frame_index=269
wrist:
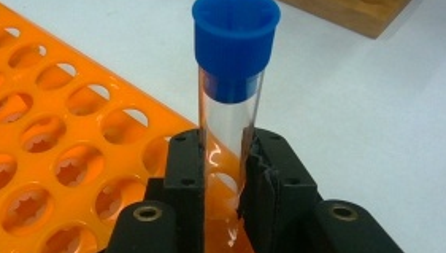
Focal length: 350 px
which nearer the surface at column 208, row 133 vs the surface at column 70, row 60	The surface at column 208, row 133
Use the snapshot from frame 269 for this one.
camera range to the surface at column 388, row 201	7 inches
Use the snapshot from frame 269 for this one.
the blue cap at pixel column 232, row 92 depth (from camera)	3 inches
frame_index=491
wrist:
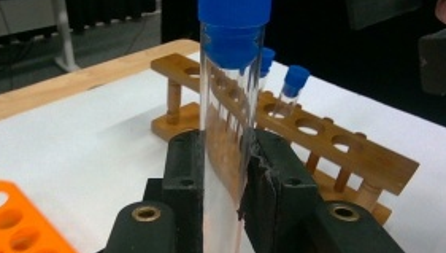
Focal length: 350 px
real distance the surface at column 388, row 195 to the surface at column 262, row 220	12 inches
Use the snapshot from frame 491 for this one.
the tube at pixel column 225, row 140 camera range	3 inches
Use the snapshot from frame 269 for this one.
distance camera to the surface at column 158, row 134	5 inches
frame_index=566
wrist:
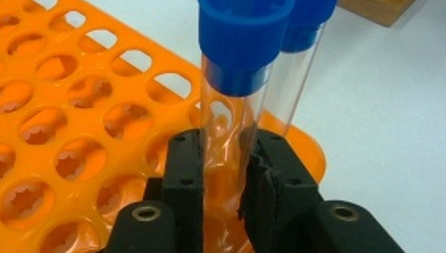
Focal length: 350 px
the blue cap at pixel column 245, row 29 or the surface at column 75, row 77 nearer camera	The blue cap at pixel column 245, row 29
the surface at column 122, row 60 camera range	6 inches
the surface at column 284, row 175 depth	3 inches
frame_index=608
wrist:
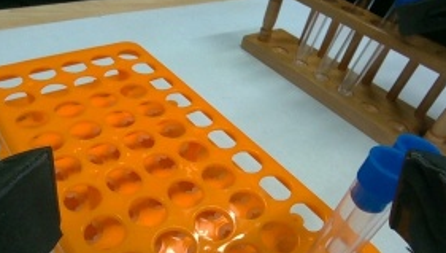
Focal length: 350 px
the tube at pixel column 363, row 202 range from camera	5 inches
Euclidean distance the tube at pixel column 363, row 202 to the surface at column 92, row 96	7 inches
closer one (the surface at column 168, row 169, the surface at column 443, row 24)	The surface at column 168, row 169
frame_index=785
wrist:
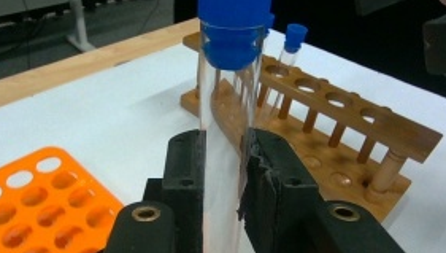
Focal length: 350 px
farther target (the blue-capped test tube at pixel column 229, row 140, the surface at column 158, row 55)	The surface at column 158, row 55
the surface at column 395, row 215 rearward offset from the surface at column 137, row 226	10 inches
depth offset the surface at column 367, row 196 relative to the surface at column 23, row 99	-3 inches
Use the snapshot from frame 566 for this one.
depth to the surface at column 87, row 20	6 inches
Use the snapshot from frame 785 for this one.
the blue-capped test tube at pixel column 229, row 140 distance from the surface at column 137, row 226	1 inch
